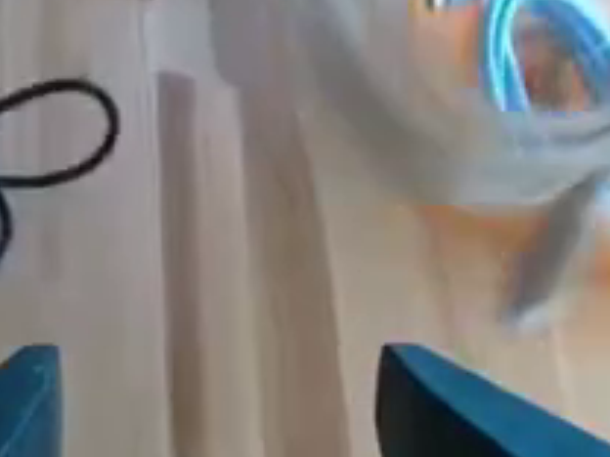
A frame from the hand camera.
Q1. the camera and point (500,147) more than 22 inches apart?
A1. No.

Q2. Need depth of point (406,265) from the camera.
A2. Looks like 49.7 centimetres.

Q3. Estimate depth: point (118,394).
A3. I'd estimate 38.9 centimetres.

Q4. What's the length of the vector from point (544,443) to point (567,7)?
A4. Best guess: 48.3 centimetres.

